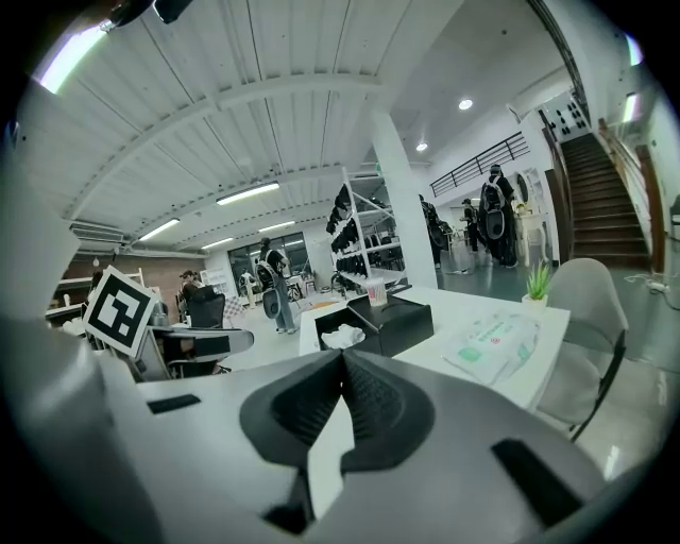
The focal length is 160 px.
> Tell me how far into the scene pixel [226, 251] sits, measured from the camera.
Around 426 cm.
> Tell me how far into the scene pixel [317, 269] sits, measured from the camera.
Around 460 cm.
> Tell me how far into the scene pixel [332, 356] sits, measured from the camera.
Around 9 cm.
